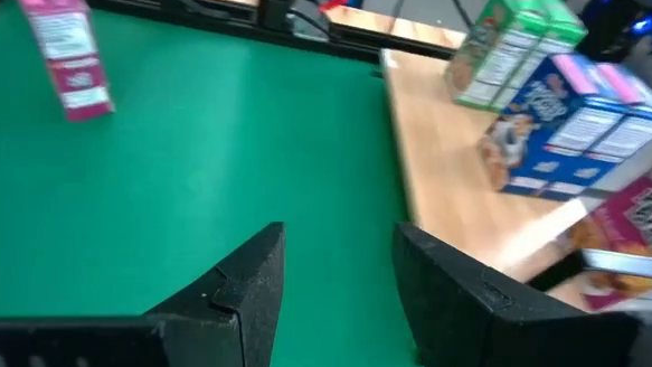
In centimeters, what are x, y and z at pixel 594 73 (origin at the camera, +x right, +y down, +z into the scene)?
(22.9, -9.4, 31.6)

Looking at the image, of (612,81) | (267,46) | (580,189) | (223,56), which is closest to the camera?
(612,81)

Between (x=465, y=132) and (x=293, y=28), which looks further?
(x=293, y=28)

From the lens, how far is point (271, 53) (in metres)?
0.53

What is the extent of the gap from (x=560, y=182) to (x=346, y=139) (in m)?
0.23

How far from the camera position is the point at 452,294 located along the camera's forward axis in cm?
7.1

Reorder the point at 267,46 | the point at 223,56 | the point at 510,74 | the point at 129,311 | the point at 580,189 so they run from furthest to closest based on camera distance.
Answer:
the point at 267,46 > the point at 223,56 > the point at 510,74 > the point at 580,189 > the point at 129,311

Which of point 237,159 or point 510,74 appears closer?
point 237,159

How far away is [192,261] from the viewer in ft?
0.99

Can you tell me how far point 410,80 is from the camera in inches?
18.82

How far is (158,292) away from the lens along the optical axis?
0.28m

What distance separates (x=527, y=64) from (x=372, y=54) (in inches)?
8.82

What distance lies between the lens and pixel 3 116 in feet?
1.14

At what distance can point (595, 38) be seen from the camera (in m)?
2.80

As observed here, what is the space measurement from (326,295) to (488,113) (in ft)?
1.04

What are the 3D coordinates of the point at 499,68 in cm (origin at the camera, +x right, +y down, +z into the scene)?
(19.7, -13.1, 41.9)

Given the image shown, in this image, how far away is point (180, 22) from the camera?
512 millimetres

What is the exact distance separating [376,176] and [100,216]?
27.8cm

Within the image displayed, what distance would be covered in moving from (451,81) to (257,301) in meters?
0.47

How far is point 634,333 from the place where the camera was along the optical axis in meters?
0.04

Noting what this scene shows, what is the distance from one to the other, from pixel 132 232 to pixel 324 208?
0.18 m

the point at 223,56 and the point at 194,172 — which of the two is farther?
the point at 223,56

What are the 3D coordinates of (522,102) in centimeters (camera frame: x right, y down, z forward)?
(19.0, -7.8, 35.6)
